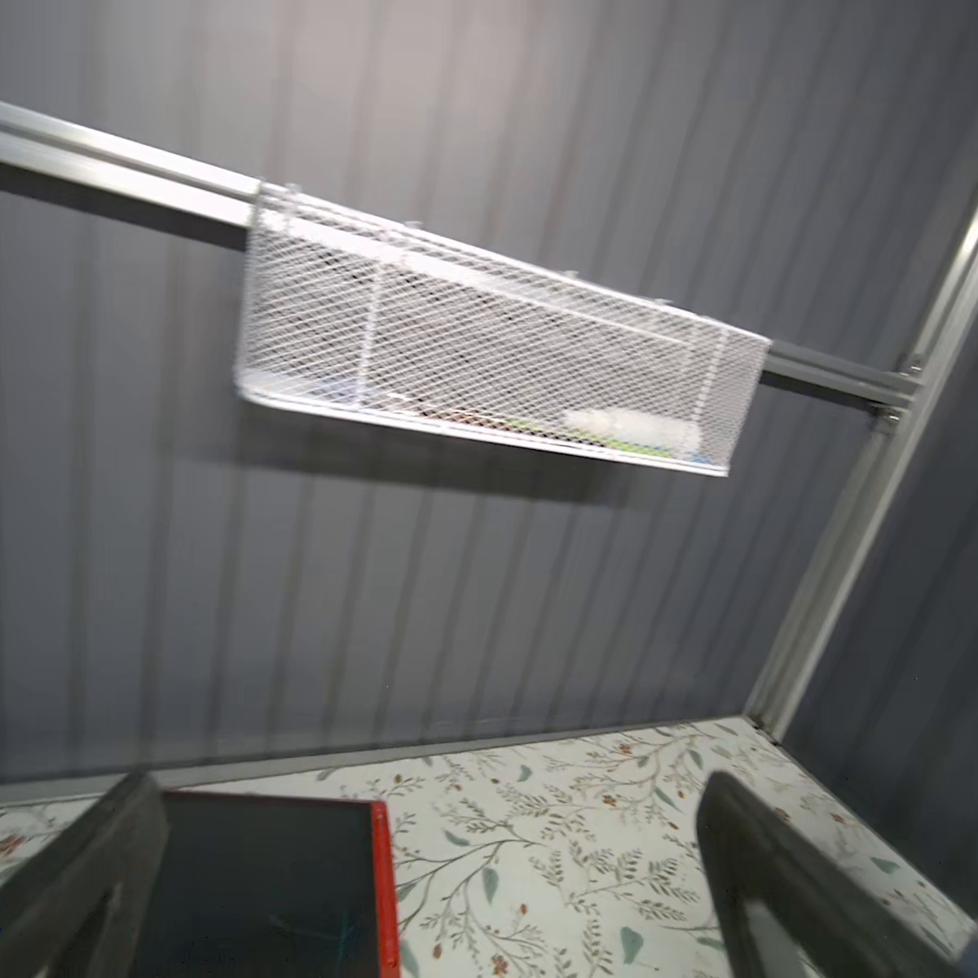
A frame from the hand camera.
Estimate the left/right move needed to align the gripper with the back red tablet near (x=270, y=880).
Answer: Left: 120 millimetres.
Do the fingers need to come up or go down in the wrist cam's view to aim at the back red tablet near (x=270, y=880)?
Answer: Down.
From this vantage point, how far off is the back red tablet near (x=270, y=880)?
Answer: 422 millimetres.
